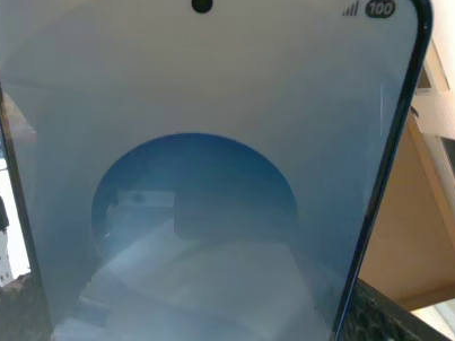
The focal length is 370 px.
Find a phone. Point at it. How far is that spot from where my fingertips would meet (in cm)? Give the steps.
Where the fingertips would meet: at (196, 295), depth: about 9.5 cm
Phone: at (201, 85), depth: about 6.7 cm
Forward = object depth - fingertip depth = 6.7 - 9.5 = -2.8 cm
Right of the fingertips: about 0.1 cm
Down from the fingertips: about -4.8 cm
Straight-line distance = sqrt(forward^2 + right^2 + down^2) = sqrt((-2.8)^2 + 0.1^2 + (-4.8)^2) = 5.6 cm
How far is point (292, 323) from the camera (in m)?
0.091
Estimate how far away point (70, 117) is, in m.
0.070
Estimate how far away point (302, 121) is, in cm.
7.0
